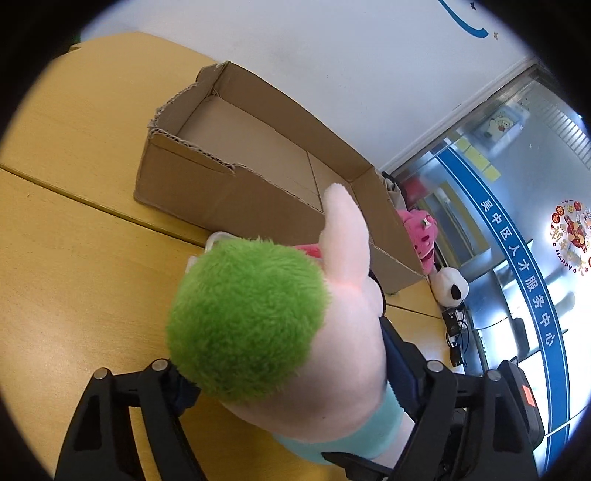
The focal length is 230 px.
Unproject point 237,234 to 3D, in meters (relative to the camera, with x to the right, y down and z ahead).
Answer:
(-0.056, -0.019, 0.205)

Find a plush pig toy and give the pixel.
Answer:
[281, 333]

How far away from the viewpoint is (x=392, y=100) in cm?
71.9

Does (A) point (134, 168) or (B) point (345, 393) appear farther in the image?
(A) point (134, 168)

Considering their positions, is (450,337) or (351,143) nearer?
(450,337)

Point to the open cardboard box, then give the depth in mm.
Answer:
(228,192), 161 mm

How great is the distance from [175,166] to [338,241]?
12.5 cm

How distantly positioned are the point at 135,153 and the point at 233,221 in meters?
0.14

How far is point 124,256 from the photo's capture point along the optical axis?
0.13 metres

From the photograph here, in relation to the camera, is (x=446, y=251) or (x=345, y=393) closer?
(x=345, y=393)

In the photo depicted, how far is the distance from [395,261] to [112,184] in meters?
0.32

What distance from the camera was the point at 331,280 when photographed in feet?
0.29

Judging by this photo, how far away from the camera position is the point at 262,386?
6.5 cm

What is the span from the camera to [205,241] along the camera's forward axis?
0.615ft

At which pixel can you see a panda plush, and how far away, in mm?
(450, 288), 600 mm

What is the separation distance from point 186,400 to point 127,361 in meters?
0.07

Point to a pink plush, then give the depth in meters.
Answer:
[421, 236], 0.595 meters

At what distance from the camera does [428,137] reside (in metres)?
0.86

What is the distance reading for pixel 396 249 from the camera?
1.373ft

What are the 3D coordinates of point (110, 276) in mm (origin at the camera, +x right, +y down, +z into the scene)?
(-132, 16, 119)

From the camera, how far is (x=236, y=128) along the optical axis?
12.29 inches
